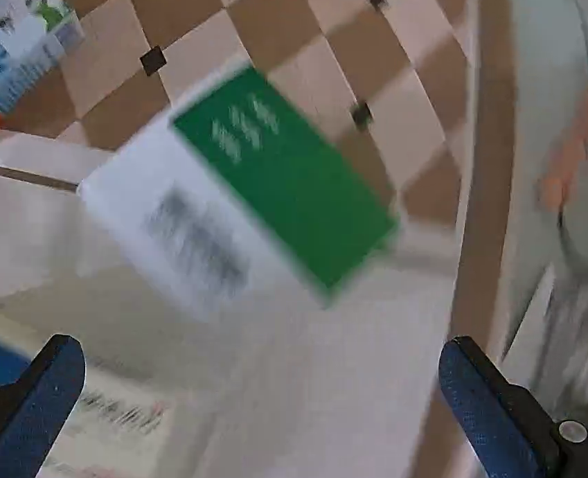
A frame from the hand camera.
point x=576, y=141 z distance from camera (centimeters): 29
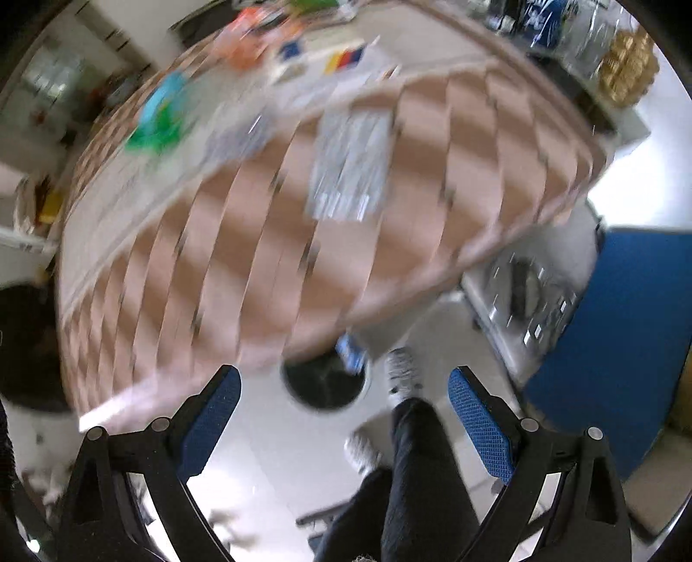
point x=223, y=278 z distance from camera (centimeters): 23
